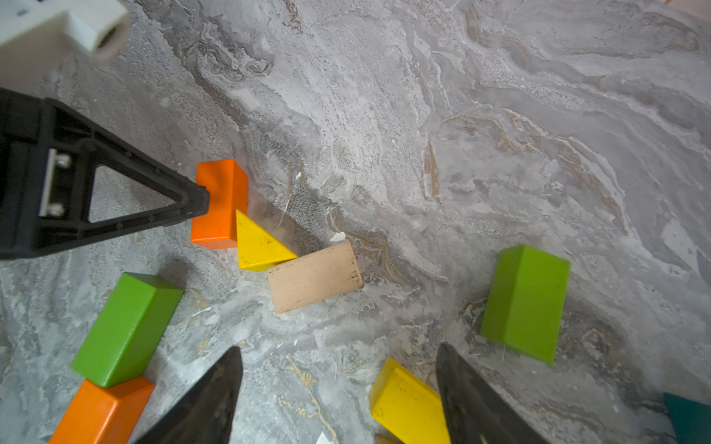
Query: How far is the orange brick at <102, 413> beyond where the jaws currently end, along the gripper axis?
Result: Looks like 2.2 cm.
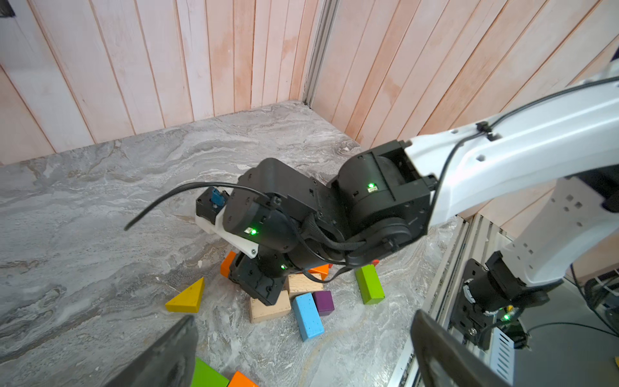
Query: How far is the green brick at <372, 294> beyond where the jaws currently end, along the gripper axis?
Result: Looks like 20.2 cm.
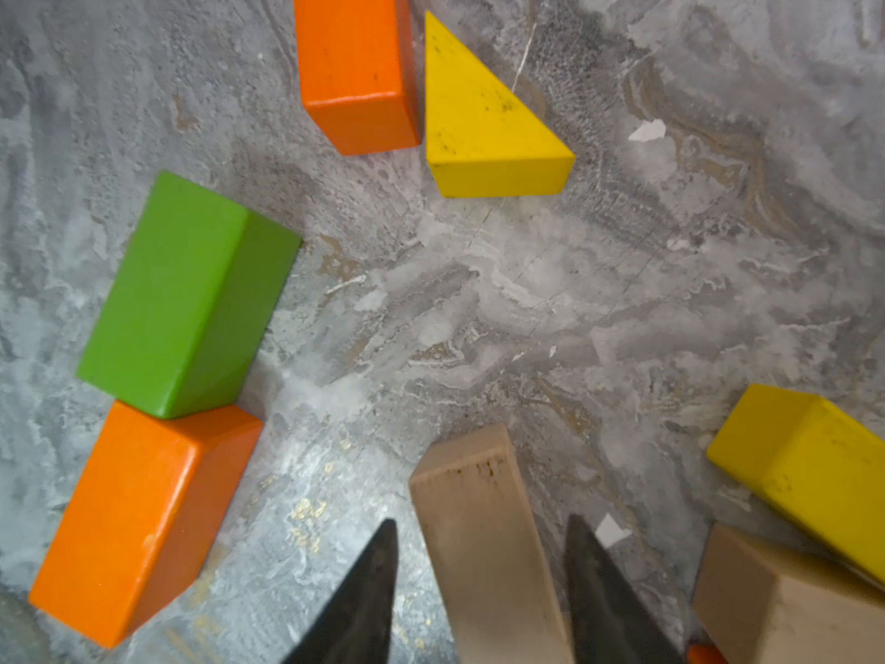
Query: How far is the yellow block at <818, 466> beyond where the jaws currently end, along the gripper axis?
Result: Looks like 1.1 cm.
